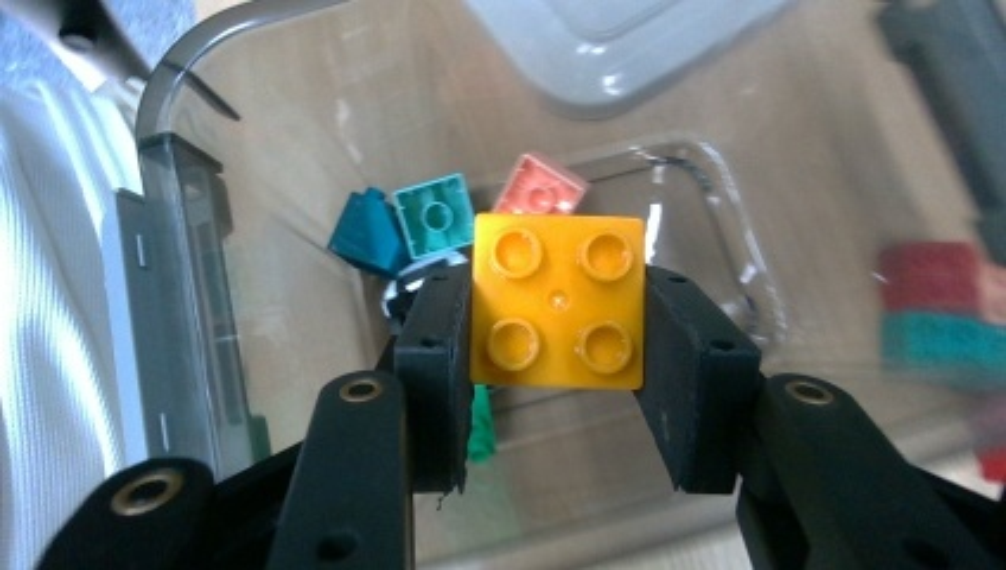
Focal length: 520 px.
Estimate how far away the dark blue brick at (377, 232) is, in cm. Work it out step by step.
True size ≈ 2.9 cm
Edges: (360, 266), (390, 207)
Size in pixels = √((390 - 360)² + (266 - 207)²) = 66 px
Distance = focal length × true size / size in pixels = 520 × 2.9 / 66 = 22.8 cm
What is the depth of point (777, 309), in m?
0.253
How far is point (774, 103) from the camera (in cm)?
27.6
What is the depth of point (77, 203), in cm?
27.1
